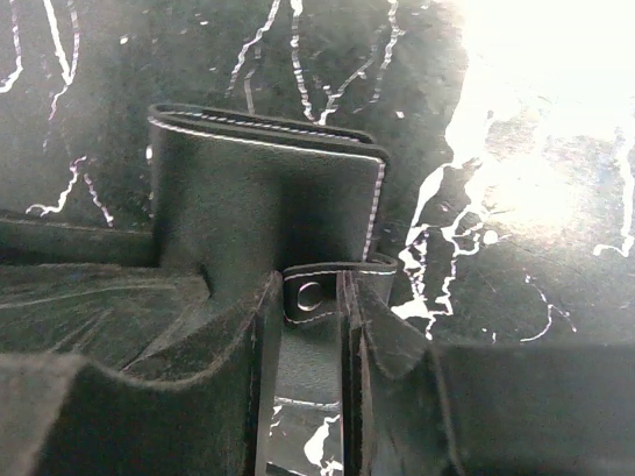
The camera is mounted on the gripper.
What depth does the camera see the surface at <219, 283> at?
157 millimetres.
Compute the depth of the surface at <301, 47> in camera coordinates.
137 millimetres.
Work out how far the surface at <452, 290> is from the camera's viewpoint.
162 millimetres.
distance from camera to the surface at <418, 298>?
166 millimetres.
